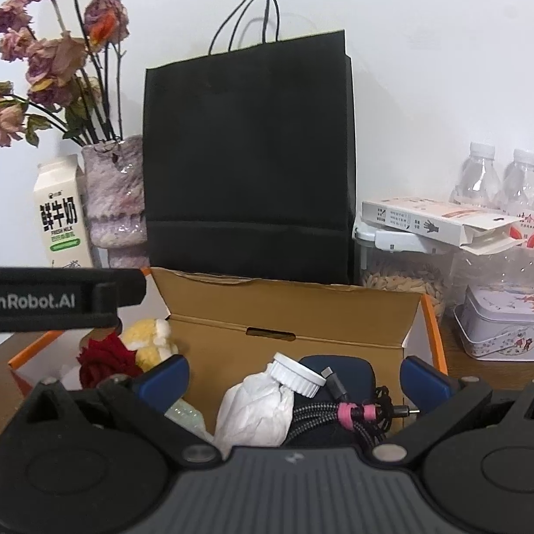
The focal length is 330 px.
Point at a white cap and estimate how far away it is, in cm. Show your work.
Location: (293, 375)
Edges: (272, 363), (318, 389)
Size in the image = √((318 - 272)² + (389 - 363)²) = 53 px
Actual size ≈ 3.7 cm
Distance = focal length · actual size / size in the image = 330 · 3.7 / 53 = 23.0 cm
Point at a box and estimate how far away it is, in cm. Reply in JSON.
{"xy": [475, 229], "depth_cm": 24.6}
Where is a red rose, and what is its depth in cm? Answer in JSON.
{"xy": [107, 357], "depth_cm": 19.4}
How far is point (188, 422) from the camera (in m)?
0.189
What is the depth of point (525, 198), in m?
0.333
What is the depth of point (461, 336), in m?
0.338
